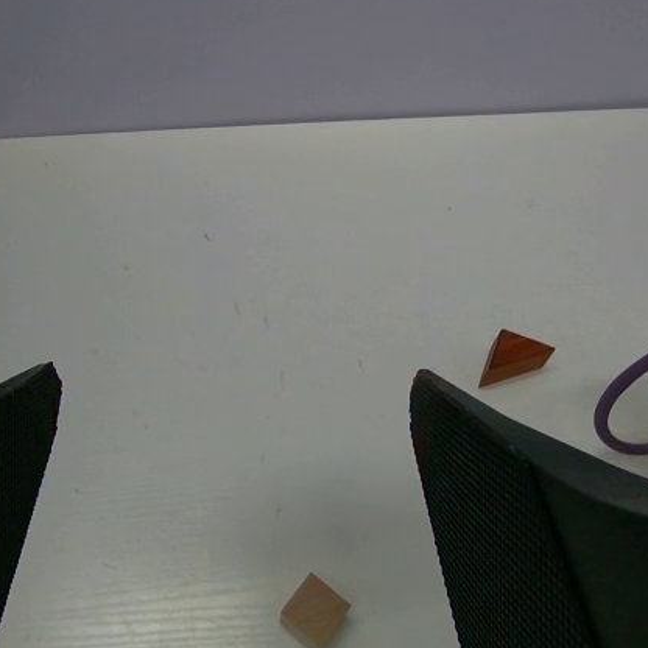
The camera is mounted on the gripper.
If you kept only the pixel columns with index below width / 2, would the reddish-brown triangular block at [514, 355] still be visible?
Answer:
no
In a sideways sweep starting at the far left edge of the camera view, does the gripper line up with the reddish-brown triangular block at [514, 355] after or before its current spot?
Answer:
after
